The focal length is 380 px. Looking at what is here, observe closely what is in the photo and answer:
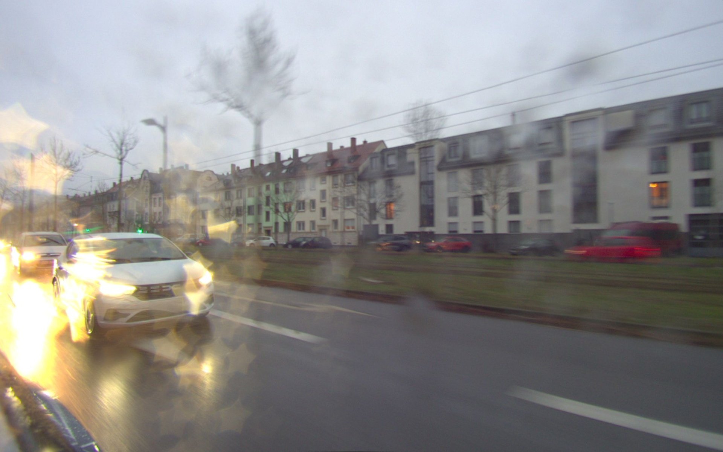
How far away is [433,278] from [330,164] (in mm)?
48332

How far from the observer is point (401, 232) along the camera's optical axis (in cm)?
4653

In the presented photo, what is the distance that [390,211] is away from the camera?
158 feet

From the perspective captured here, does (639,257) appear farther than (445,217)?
No

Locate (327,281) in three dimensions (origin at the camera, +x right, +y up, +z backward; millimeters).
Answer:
(-724, -1393, -9545)

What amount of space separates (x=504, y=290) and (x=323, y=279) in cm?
452

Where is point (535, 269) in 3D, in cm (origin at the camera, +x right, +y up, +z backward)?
(639, -155, -1339)

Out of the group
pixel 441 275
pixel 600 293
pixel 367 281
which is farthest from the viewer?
pixel 441 275

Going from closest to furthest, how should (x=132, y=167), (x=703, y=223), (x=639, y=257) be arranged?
(x=639, y=257) < (x=132, y=167) < (x=703, y=223)

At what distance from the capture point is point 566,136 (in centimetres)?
3539

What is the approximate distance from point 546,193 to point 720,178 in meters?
12.2

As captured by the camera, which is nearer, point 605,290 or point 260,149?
point 605,290

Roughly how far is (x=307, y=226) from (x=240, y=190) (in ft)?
62.5

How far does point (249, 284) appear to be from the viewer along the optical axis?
10.7 m

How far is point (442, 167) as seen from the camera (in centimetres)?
4278

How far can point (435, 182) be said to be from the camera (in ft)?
144

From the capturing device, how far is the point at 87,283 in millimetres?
5976

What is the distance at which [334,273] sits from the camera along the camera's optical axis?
11565 mm

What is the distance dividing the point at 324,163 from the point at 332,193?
713 cm

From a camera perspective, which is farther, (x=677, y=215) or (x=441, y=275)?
(x=677, y=215)

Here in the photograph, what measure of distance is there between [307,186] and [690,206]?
43999 millimetres

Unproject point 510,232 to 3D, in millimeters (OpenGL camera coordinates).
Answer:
(15883, -729, -38505)

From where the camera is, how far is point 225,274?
39.7 feet
